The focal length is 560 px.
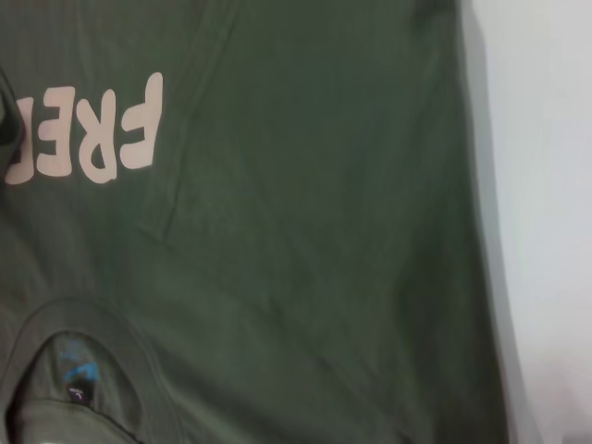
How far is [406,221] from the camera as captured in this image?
21.3 centimetres

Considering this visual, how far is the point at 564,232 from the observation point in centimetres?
18.7

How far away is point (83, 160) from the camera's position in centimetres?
33.3

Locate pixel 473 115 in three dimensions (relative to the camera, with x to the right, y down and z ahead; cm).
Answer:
(6.2, -4.0, 20.3)

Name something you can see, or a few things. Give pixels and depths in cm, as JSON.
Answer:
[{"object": "shirt", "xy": [304, 231], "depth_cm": 24.0}, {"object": "blue collar label", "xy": [78, 375], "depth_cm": 33.8}]

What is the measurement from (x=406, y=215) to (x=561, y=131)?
5.9 centimetres

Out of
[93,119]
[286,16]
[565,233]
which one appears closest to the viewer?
[565,233]

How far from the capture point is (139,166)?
1.000 ft

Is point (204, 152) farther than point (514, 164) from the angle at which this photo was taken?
Yes

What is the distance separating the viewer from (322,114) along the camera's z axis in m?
0.235

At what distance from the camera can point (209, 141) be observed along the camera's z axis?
0.275 m

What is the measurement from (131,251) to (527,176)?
21.0 cm

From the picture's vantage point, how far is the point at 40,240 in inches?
14.29

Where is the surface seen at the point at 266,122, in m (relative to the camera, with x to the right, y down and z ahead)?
(-0.016, -0.046, 0.253)

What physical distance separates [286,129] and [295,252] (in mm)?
54

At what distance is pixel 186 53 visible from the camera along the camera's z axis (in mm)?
284

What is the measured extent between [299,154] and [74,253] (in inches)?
6.90

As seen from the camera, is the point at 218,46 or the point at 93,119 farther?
the point at 93,119
